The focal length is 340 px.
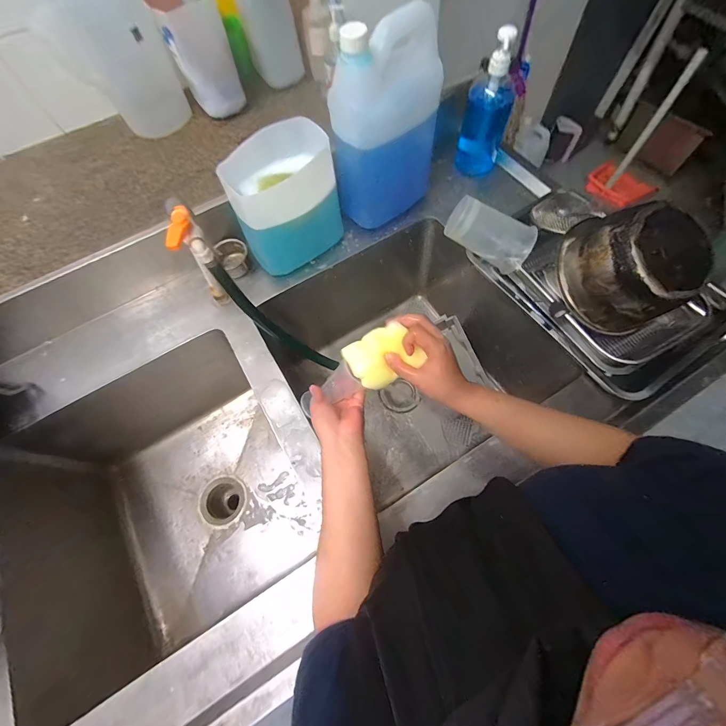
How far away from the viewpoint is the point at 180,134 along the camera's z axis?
897mm

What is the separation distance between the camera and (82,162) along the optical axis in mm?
857

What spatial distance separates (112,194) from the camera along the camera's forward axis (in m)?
0.815

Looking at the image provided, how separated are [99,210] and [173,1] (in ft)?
1.535

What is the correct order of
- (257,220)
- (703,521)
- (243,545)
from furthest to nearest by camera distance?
(243,545), (257,220), (703,521)

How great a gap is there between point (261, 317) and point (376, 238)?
32.6 cm

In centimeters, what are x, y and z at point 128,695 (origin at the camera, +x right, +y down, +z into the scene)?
(-30.5, 43.2, 44.1)

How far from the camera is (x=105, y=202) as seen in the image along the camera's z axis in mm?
806

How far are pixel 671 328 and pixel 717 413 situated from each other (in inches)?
51.25

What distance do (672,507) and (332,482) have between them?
33.1 centimetres

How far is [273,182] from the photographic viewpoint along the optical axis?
612 mm

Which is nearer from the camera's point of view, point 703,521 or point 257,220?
point 703,521

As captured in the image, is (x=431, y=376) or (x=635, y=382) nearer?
(x=431, y=376)

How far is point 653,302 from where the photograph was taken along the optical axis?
1.543 feet

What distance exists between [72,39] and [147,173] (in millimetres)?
260

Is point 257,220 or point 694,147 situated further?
point 694,147

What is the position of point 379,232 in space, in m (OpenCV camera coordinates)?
(0.037, -0.288, 0.750)

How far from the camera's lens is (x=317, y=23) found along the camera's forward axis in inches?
32.93

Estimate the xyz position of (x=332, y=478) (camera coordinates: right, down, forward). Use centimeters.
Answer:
(-3.6, 13.7, 40.2)

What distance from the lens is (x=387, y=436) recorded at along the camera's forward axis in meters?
0.866

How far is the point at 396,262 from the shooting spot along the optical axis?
97.2cm

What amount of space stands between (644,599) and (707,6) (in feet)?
6.719

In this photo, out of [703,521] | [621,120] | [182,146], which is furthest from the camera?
[621,120]
